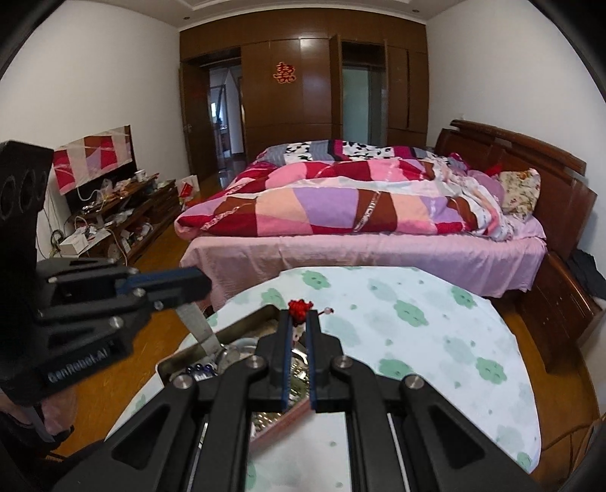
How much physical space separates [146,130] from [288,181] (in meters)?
2.114

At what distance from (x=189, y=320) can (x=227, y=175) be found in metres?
3.991

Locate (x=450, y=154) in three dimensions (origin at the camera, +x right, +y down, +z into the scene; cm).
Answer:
(153.7, -102.8, 176.0)

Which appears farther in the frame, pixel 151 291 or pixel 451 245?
pixel 451 245

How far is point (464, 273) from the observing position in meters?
0.832

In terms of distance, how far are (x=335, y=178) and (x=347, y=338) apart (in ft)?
2.891

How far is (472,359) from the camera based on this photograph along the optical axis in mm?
263

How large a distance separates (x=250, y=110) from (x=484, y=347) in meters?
3.402

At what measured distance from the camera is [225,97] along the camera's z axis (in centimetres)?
356.7

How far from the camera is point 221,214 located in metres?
0.914

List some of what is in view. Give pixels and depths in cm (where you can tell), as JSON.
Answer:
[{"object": "box", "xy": [242, 326], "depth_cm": 32.7}, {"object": "cluttered low cabinet", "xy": [125, 223], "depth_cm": 144.3}, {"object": "flat grey strip", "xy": [199, 326], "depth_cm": 15.3}, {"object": "red knotted cord", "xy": [299, 305]}, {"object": "patchwork quilt", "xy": [341, 204], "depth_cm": 88.0}]

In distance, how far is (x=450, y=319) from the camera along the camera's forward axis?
336mm

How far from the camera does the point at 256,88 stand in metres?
2.495

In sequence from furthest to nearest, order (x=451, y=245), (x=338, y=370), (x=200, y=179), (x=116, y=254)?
(x=200, y=179) > (x=116, y=254) > (x=451, y=245) > (x=338, y=370)

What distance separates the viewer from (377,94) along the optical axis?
2.740 m

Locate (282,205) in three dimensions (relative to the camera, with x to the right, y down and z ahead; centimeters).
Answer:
(-5.3, -20.6, 89.4)

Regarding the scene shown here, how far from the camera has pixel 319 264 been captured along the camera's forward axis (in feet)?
2.868

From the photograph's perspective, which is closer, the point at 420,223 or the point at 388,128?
the point at 420,223
